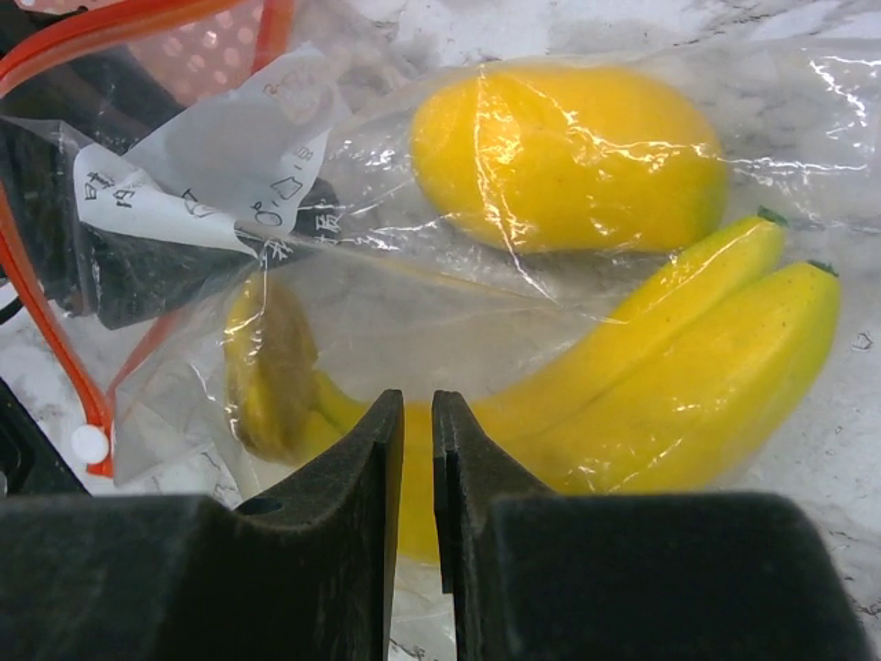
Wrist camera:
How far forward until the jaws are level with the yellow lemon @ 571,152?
72 mm

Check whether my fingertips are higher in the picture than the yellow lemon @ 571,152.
no

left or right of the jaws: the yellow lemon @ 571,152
right

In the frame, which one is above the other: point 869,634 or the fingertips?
the fingertips

